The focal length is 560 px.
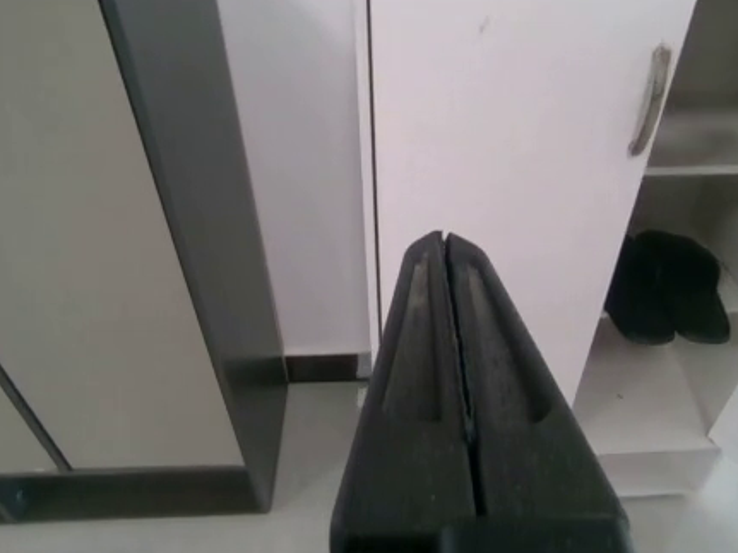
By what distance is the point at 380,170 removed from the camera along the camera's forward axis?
42.7cm

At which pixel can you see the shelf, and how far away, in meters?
[726, 141], 0.519 meters

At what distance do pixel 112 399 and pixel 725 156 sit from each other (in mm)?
654

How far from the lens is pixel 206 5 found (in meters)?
0.542

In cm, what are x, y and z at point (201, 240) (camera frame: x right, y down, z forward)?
(-15.1, -3.3, 51.7)

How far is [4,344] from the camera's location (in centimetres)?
54.6

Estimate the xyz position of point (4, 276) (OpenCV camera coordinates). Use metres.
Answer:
(-0.311, 0.000, 0.494)

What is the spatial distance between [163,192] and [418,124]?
205 millimetres

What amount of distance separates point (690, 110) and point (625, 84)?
0.855 ft

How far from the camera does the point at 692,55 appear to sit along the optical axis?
1.935 feet

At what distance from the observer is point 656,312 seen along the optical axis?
0.575 meters

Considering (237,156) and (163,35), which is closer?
(163,35)

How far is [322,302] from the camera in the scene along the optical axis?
0.827 metres

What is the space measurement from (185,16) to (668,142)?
0.458 meters

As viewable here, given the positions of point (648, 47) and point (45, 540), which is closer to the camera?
point (648, 47)

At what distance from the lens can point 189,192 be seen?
19.04 inches

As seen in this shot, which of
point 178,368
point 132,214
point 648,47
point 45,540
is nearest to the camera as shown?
point 648,47

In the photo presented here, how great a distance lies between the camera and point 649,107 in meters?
0.389
